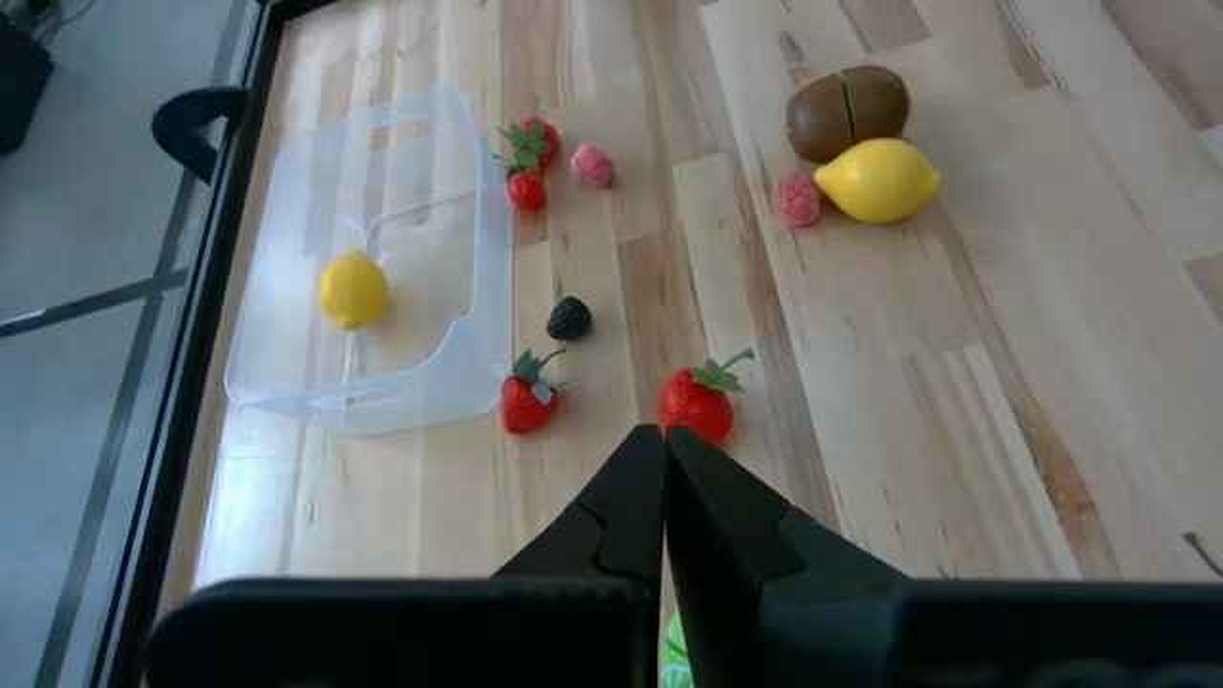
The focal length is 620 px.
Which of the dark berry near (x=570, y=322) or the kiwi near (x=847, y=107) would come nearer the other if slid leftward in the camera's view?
the kiwi
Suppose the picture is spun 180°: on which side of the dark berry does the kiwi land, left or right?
left
